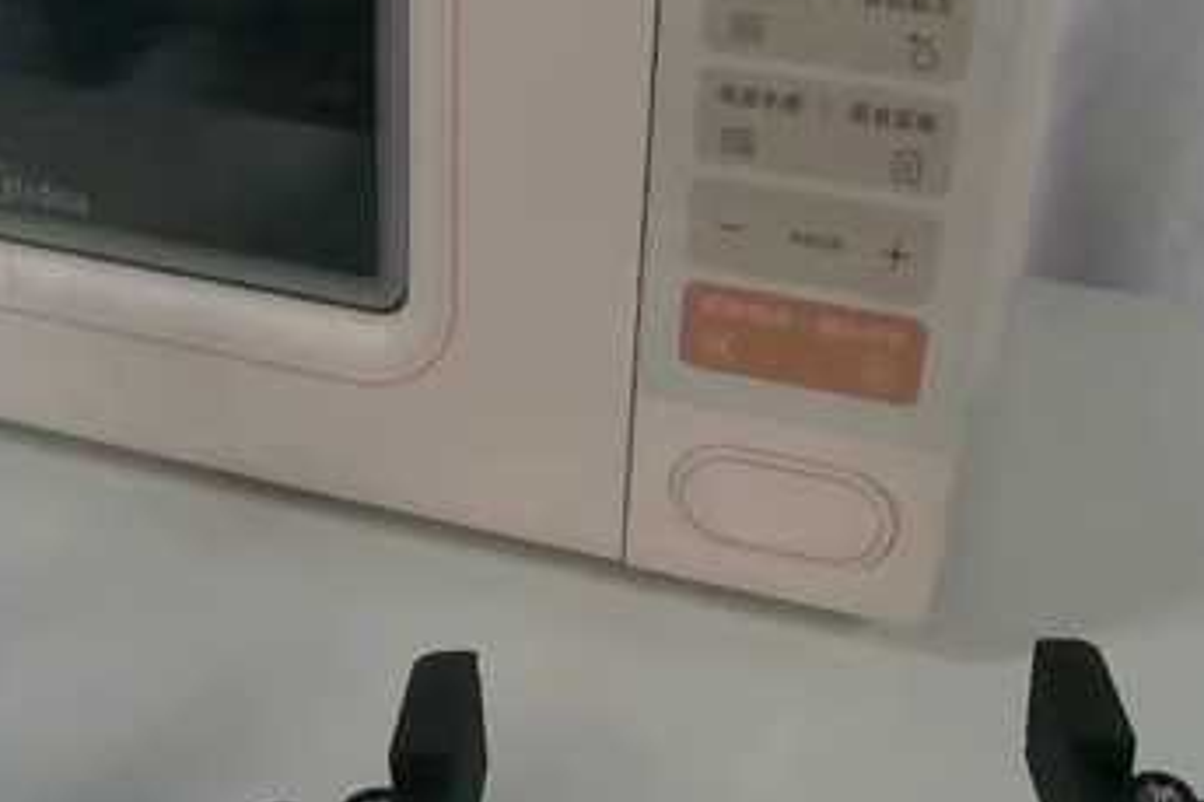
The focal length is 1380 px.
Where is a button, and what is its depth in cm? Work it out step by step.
Position in the image: (782, 509)
Opposite edges: (670, 483), (892, 532)
Apparent size = √((892 − 670)² + (532 − 483)²) = 227 px
True size ≈ 5.8 cm
Depth = focal length × true size / apparent size = 1380 × 5.8 / 227 = 35.3 cm
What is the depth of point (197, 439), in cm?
39.7
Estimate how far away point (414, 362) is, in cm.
36.7
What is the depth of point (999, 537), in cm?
42.0
